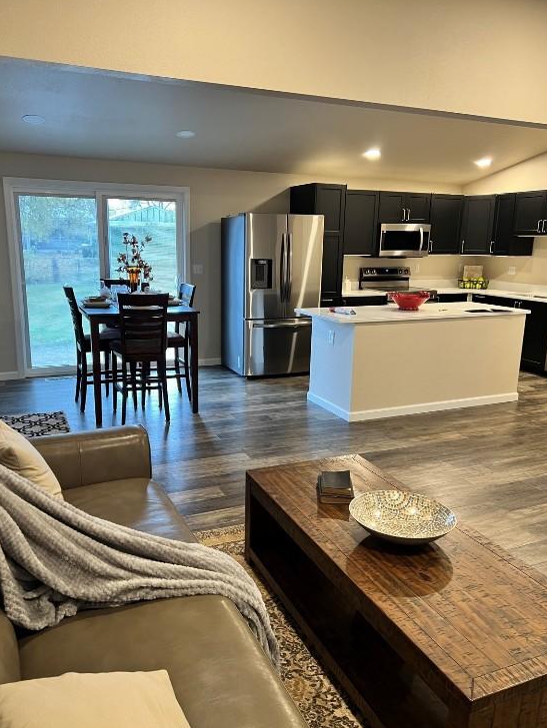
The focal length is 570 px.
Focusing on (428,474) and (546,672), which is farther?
(428,474)

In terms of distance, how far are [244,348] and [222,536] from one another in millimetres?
3443

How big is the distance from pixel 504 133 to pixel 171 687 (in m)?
6.50

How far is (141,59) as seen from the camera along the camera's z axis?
7.90 feet

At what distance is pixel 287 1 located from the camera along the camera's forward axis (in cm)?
263

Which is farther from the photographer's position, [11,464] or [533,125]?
[533,125]

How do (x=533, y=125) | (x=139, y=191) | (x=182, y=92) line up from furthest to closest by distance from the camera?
(x=139, y=191) > (x=182, y=92) > (x=533, y=125)

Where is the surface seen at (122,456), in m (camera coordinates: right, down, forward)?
(-0.63, 0.39, 2.35)

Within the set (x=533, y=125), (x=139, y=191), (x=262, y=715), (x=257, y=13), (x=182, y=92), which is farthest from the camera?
(x=139, y=191)

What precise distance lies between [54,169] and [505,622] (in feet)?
18.8

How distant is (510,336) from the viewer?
17.4 ft

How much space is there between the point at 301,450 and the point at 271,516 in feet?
5.16

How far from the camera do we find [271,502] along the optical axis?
7.21 feet

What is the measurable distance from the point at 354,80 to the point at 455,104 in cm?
64

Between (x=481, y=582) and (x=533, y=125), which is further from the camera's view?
(x=533, y=125)

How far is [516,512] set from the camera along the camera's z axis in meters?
3.10

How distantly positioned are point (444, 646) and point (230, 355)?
5.20 meters

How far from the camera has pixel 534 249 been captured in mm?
6999

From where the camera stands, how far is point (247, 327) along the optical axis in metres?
5.98

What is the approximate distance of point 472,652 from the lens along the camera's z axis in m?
1.37

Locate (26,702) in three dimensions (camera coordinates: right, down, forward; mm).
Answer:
(-447, 613, 1019)

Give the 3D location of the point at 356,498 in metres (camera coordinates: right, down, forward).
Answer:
(0.29, 0.47, 1.98)

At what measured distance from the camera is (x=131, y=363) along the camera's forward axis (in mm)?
4601
